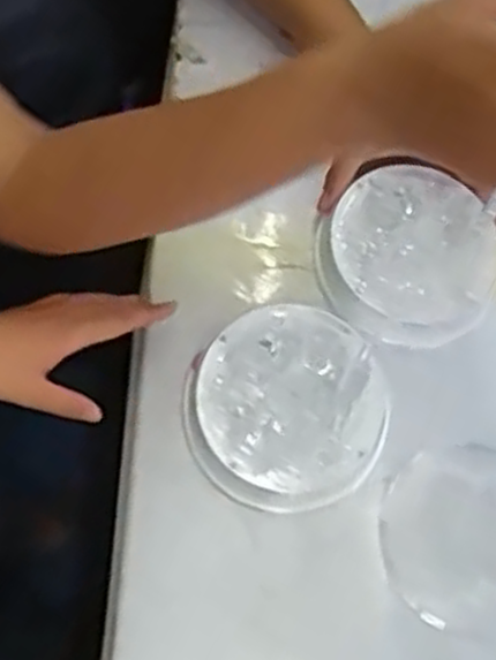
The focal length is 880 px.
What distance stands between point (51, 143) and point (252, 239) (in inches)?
8.35

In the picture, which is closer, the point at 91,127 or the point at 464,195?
the point at 91,127

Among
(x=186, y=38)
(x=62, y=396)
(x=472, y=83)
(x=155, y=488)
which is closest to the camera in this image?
(x=472, y=83)

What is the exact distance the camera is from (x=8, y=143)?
57.2cm

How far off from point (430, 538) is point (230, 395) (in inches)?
6.96

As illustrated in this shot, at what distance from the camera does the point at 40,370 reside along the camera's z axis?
60.3cm

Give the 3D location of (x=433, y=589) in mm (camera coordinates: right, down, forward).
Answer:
(131, 179, 646)

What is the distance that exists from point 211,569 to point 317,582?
75mm

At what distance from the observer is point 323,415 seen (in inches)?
25.15

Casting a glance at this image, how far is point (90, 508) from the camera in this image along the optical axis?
1.187 metres

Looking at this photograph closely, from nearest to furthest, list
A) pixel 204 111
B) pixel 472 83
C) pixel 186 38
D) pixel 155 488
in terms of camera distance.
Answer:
pixel 472 83, pixel 204 111, pixel 155 488, pixel 186 38

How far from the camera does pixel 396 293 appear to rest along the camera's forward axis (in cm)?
67.5

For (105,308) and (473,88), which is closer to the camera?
(473,88)

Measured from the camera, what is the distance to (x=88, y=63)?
75.9 centimetres

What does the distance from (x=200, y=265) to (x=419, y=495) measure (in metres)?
0.247

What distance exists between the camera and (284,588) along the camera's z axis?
0.653 metres

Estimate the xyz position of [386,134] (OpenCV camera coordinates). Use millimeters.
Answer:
(73, -103, 450)

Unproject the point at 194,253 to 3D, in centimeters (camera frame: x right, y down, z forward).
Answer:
(-4.4, -6.4, 72.4)

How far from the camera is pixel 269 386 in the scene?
65.2cm

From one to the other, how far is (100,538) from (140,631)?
1.840 feet

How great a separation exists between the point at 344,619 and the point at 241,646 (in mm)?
72

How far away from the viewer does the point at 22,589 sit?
3.890 ft

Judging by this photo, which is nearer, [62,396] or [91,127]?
[91,127]
